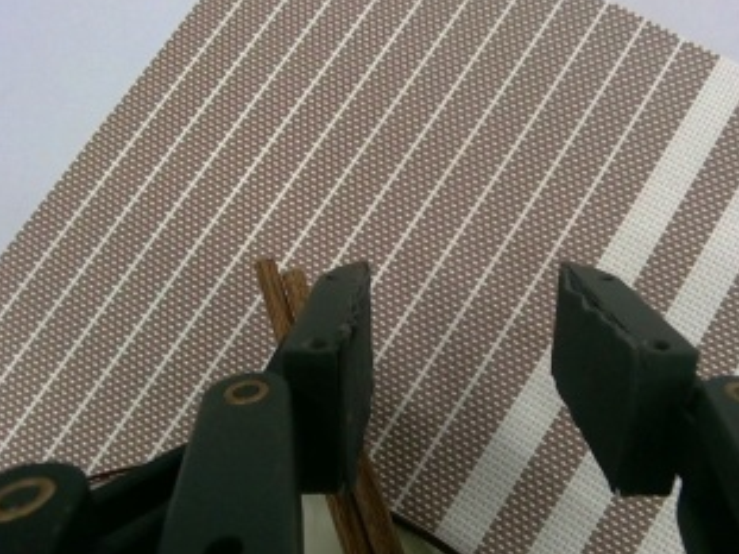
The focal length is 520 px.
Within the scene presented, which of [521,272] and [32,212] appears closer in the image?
[521,272]

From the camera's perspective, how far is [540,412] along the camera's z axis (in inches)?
5.33

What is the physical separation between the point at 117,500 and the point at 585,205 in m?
0.130

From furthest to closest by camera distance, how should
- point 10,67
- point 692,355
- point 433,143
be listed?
point 10,67 → point 433,143 → point 692,355

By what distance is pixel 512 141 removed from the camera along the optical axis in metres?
0.150

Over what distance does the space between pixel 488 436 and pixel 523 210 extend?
6.4cm

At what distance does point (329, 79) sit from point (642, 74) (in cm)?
9.6

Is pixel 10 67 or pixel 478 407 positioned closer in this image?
pixel 478 407

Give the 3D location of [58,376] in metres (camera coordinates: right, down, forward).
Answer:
(-0.089, 0.029, 0.158)

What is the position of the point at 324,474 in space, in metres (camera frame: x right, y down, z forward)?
(-0.006, 0.029, 0.077)

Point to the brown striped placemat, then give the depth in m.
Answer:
(535, 146), 0.149 m

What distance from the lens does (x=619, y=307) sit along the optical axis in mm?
78

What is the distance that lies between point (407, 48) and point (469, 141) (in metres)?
0.037

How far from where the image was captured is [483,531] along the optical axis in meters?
0.133

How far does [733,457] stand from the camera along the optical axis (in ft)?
0.179

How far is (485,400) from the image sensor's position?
138 mm

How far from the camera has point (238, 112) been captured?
165mm

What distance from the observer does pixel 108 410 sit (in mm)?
154
